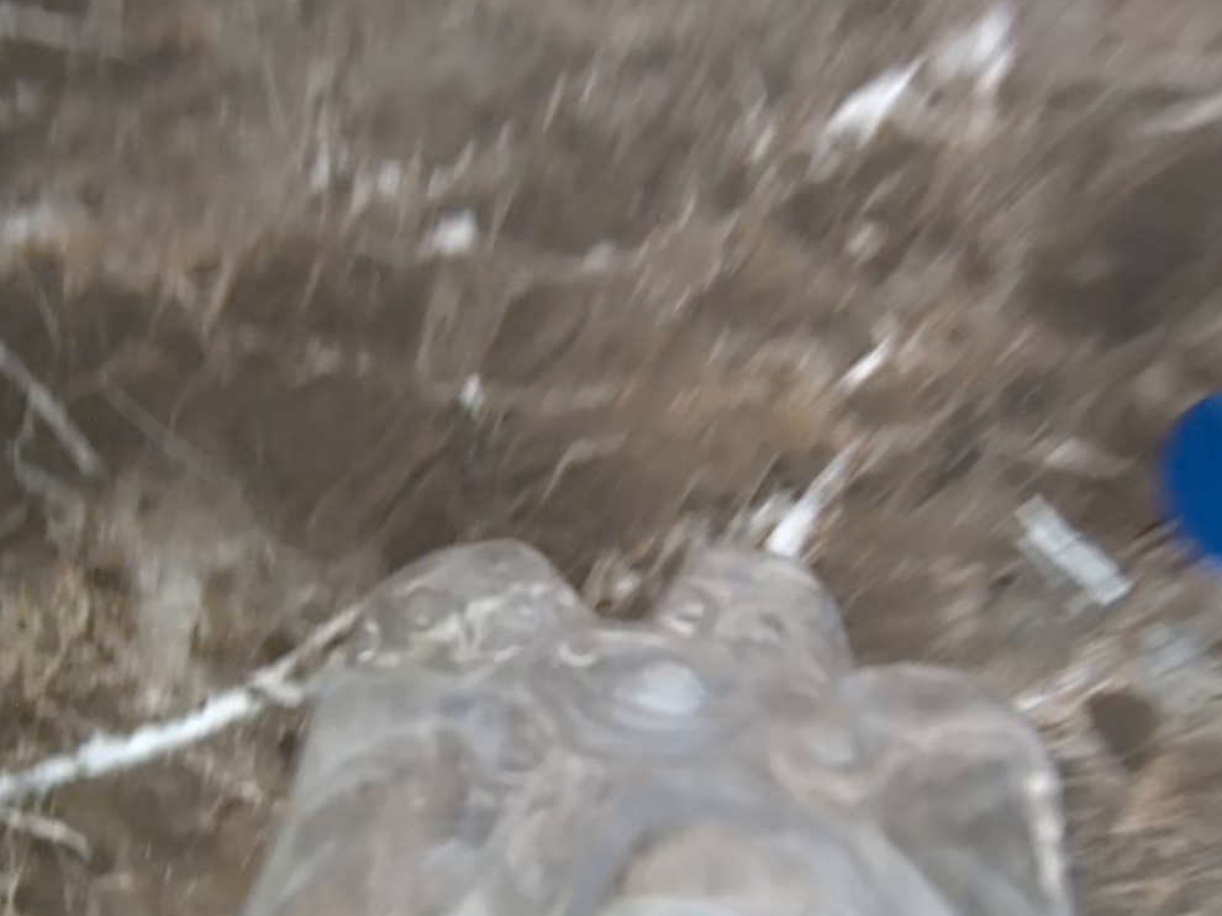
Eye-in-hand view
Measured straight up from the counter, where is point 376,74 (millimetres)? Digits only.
0
